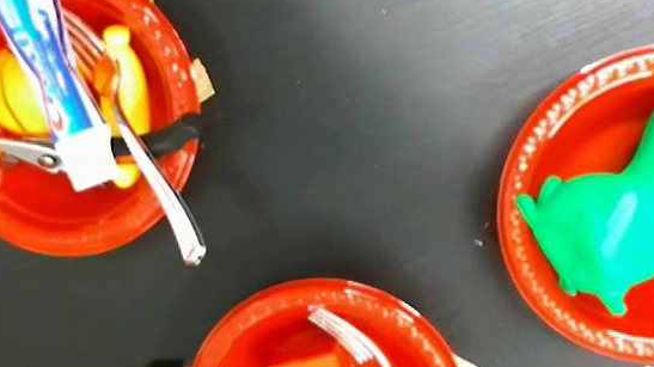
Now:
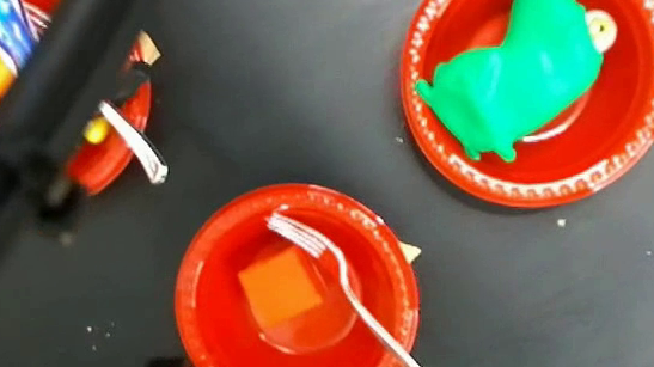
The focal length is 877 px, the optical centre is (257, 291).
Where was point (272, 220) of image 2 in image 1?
[315, 314]
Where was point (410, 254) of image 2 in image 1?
out of view
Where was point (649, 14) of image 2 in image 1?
out of view
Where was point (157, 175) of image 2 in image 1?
[192, 254]
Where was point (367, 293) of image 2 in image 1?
out of view
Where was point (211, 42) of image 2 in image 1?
[278, 89]
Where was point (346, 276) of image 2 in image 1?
out of view
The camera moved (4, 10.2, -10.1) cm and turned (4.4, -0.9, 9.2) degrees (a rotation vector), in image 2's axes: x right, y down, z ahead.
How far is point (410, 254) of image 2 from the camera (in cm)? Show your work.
In image 1: out of view, so can't triangulate
Estimated depth ≈ 66.0 cm
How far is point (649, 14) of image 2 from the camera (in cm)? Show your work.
In image 1: out of view, so can't triangulate
Estimated depth ≈ 58.7 cm
